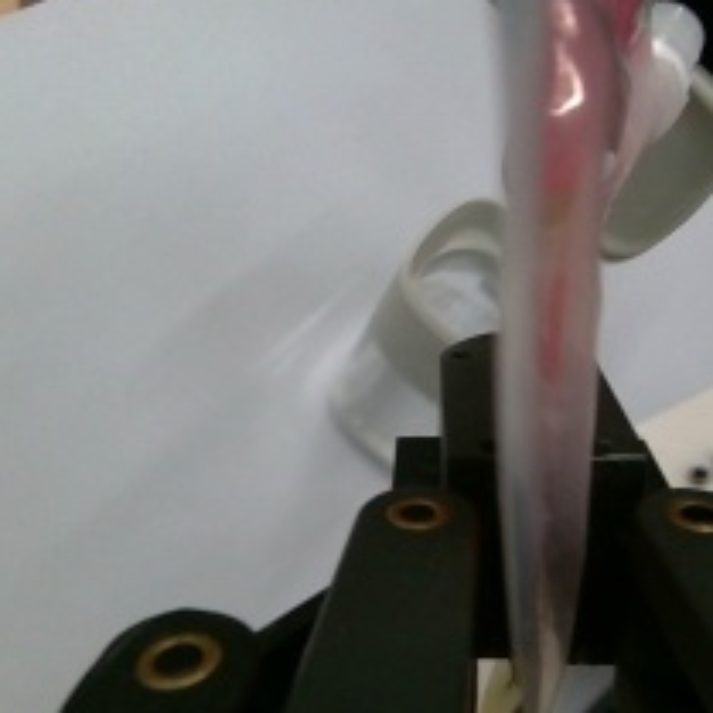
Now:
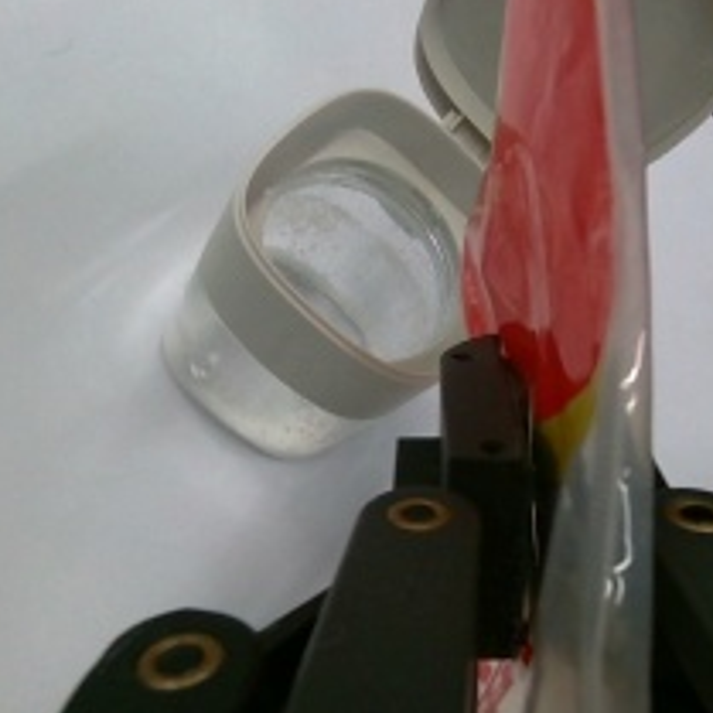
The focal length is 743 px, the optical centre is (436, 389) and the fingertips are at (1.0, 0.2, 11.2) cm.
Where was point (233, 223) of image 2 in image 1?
[403, 288]
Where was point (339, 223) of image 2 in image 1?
[453, 302]
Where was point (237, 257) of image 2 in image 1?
[405, 311]
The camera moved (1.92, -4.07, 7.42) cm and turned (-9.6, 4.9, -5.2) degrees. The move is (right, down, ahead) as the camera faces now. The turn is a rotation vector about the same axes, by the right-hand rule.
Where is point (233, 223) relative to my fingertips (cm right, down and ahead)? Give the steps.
Same point in image 1: (403, 288)
Lens distortion: small
Corrected for the turn = (403, 288) rotated by (9.6, -4.9, 5.2) degrees = (352, 150)
Disparity in x = 352 - 233 = 119 px
Pixels from centre = 352 - 436 = -84 px
Depth = (focal length × move right - pixels from centre × move ahead) / disparity = (743 × 1.92 - (-84) × 7.42) / 119 = (1426.56 - (-623.28)) / 119 = 2049.84 / 119 = 17.2 cm
Right of the camera = (x - centre x) × depth / focal length = (233 - 436) × 17.2 / 743 = -4.7 cm
Down from the camera = (y - centre y) × depth / focal length = (223 - 389) × 17.2 / 743 = -3.8 cm
From the fingertips = (right, down, depth) - fingertips = (-4.7, -3.8, 17.2) - (1.0, 0.2, 11.2) = (-5.7, -4.0, 6.0) cm
Is that point where the fingertips would close? no
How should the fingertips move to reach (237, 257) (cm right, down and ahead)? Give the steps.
Same point in image 1: (405, 311)
Lens distortion: small
Corrected for the turn = (405, 311) rotated by (9.6, -4.9, 5.2) degrees = (352, 175)
Disparity in x = 352 - 237 = 115 px
Pixels from centre = 352 - 436 = -84 px
Depth = (focal length × move right - pixels from centre × move ahead) / disparity = (743 × 1.92 - (-84) × 7.42) / 115 = (1426.56 - (-623.28)) / 115 = 2049.84 / 115 = 17.8 cm
Right of the camera = (x - centre x) × depth / focal length = (237 - 436) × 17.8 / 743 = -4.8 cm
Down from the camera = (y - centre y) × depth / focal length = (257 - 389) × 17.8 / 743 = -3.2 cm
From the fingertips = (right, down, depth) - fingertips = (-4.8, -3.2, 17.8) - (1.0, 0.2, 11.2) = (-5.8, -3.4, 6.6) cm
Is that point where the fingertips would close? no
